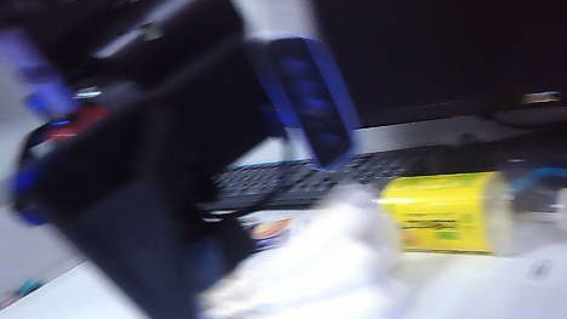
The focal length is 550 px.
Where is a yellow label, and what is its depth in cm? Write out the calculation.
Position in the image: (439, 211)
Opposite edges: (388, 212), (485, 212)
Apparent size = 485 - 388 = 97 px
Real size ~ 8.4 cm
Distance from the camera = focal length * real size / apparent size = 550 * 8.4 / 97 = 47.6 cm
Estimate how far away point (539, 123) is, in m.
0.56
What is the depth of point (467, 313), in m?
0.37
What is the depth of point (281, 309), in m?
0.16
